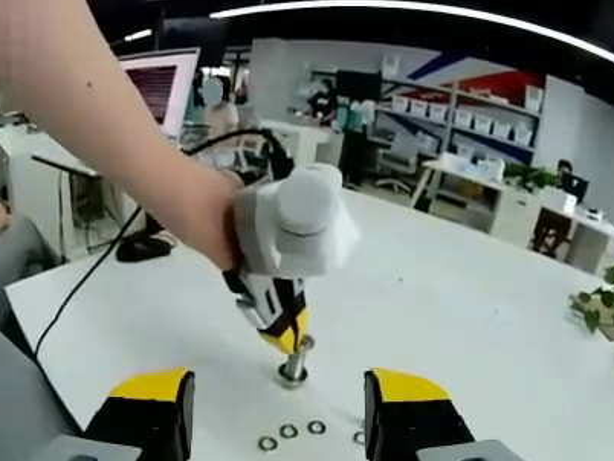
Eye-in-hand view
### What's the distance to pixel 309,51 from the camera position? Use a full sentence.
Along the camera's viewing axis, pixel 309,51 is 217 inches out.

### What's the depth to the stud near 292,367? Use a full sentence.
Looking through the camera, the stud near 292,367 is about 14 inches away.

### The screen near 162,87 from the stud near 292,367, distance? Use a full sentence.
A straight line from the screen near 162,87 to the stud near 292,367 would be 28 inches long.

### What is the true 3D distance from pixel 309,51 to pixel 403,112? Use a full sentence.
Measured point to point, pixel 309,51 and pixel 403,112 are 86 inches apart.

